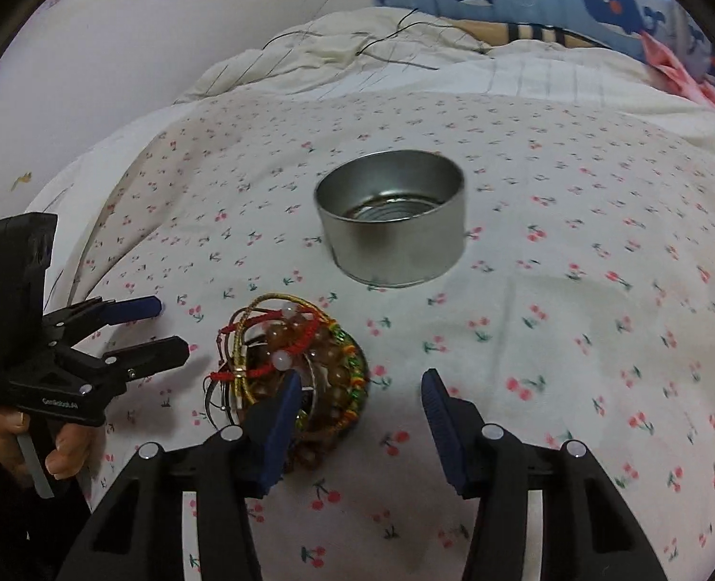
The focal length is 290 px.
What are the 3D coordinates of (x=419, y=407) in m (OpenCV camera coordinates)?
(0.029, 0.056, 0.130)

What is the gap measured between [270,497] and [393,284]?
141 mm

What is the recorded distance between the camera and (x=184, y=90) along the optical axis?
1.960 feet

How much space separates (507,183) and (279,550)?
0.292 m

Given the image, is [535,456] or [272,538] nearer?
[535,456]

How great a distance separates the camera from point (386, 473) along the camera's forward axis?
0.112 m

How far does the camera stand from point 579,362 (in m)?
0.113

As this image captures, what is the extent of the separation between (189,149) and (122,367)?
0.444m

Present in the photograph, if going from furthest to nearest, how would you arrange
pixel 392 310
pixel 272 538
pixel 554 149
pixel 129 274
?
pixel 129 274
pixel 554 149
pixel 392 310
pixel 272 538

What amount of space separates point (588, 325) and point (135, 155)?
0.576m

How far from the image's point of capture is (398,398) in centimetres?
13.6

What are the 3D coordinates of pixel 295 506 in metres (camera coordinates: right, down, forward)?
(-0.030, 0.101, 0.108)

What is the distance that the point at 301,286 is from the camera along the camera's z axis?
197 mm

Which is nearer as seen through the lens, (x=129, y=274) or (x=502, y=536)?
(x=502, y=536)

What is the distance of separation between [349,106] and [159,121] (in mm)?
384

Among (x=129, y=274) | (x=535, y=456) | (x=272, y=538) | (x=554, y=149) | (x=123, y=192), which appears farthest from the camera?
(x=123, y=192)

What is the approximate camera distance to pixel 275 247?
9.01 inches

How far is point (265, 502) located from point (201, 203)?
35.7cm

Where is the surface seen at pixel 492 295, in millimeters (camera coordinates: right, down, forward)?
(75, 2, 150)

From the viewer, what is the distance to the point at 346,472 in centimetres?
11.7

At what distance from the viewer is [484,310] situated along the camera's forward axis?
14.7cm

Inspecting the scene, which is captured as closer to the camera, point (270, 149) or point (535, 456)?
point (535, 456)

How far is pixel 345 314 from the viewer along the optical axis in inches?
6.92
